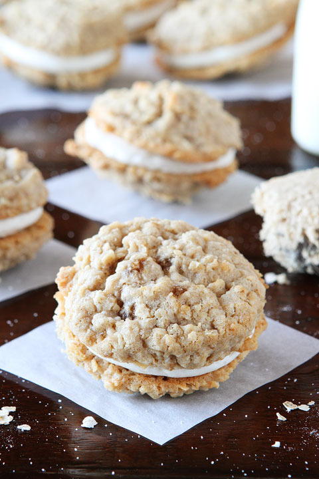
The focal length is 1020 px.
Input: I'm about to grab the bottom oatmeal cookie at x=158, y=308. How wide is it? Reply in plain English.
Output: 2.8 in, roughly.
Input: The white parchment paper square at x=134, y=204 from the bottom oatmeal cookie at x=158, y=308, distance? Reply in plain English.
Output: About 6.6 in.
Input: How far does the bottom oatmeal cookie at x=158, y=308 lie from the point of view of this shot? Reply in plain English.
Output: 13.7 in.
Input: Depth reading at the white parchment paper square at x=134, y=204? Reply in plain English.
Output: 20.1 in.
